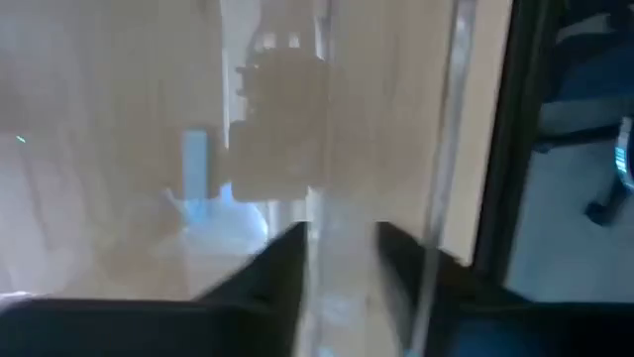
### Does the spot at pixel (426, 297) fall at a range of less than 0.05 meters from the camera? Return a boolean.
false

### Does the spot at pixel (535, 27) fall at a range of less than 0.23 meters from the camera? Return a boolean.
true

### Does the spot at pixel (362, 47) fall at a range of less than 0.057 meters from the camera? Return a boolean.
false

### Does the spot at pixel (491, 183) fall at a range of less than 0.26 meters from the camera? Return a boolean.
true

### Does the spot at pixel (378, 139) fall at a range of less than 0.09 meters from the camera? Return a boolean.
false

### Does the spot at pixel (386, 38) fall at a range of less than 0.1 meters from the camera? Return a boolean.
false

